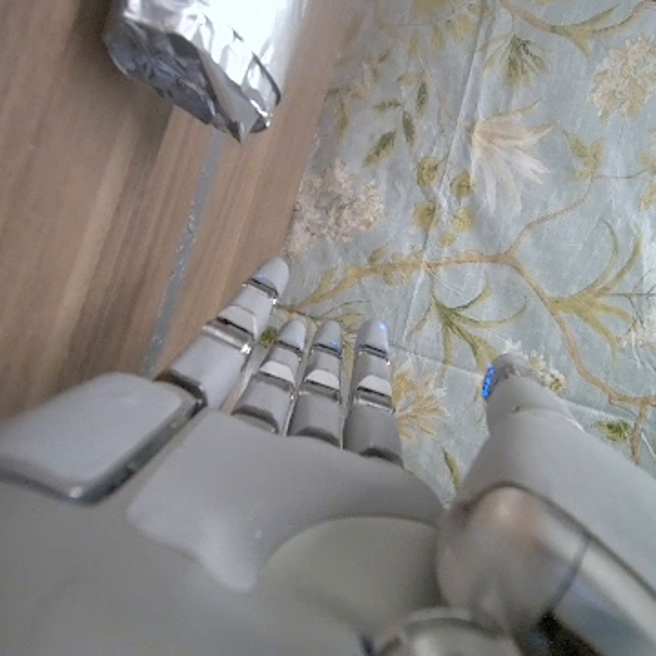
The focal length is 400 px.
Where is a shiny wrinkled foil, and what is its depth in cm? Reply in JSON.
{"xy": [205, 48], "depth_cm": 13.0}
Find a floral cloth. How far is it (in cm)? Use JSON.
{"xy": [615, 184], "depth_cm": 47.3}
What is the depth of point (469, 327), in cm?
49.4
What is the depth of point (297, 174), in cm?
48.1
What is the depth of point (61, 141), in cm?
13.3
